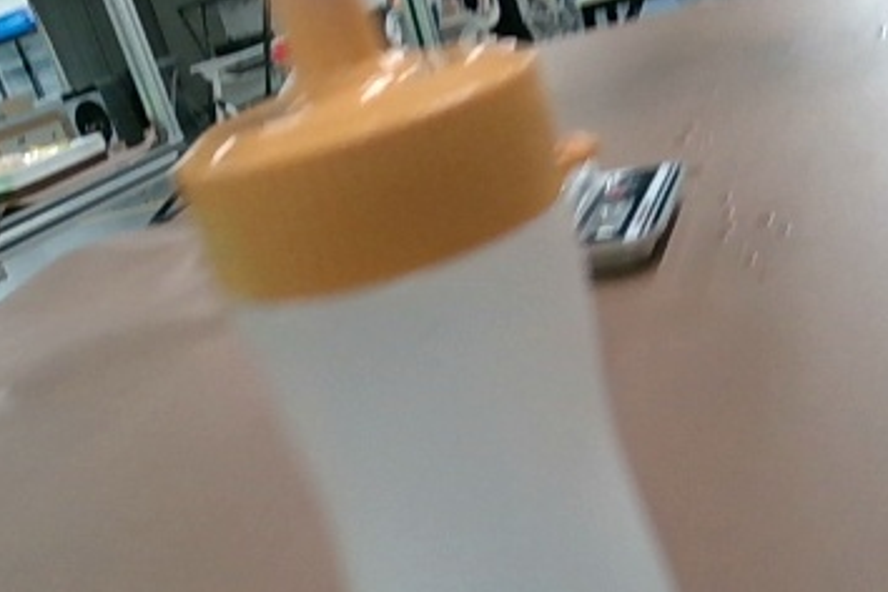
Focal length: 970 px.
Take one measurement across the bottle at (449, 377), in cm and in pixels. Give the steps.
Physical size ~ 4.7 cm
Endpoints: (290, 431), (592, 330)
Size in pixels = sqrt((592 - 290)**2 + (431 - 330)**2) = 318 px
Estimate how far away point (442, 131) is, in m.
0.112
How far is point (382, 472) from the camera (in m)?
0.135
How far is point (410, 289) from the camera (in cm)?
11.9
